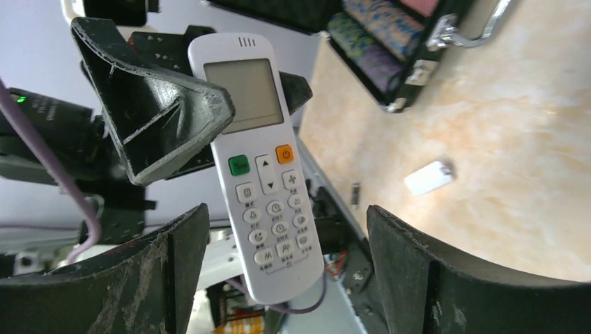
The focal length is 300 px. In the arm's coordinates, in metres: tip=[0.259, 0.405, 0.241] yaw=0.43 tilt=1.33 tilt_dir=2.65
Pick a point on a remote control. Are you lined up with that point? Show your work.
Remote control: at (261, 160)
Spot straight below the gripper: (551, 198)
Offset right in the image ~ -0.012 m
Offset up in the image ~ 0.025 m
Image right, in the arm's axes = (cos(yaw), sin(yaw)) = (cos(0.43), sin(0.43)) = (0.909, 0.417)
Image up, in the arm's axes = (-sin(yaw), cos(yaw)) = (-0.417, 0.909)
Move = offset right * image right + offset up * image up = -0.012 * (0.909, 0.417) + 0.025 * (-0.417, 0.909) = (-0.021, 0.018) m
Target = tip + move = (0.259, 0.405) + (-0.021, 0.018) = (0.238, 0.423) m
Length of the move = sqrt((-0.021)**2 + 0.018**2) = 0.028 m
Lined up (within 0.02 m)? 0.028 >= 0.02, so no
